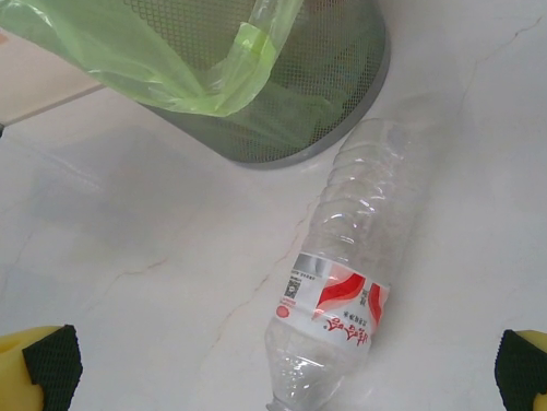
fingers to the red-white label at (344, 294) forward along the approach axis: 5.4 inches
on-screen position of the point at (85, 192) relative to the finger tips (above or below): above
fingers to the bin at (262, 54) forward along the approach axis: 7.4 inches
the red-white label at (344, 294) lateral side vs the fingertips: right
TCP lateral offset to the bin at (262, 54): 0.6 inches to the left
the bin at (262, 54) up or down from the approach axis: up
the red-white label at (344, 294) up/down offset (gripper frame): 3.9 inches down
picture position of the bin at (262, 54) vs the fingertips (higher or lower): higher
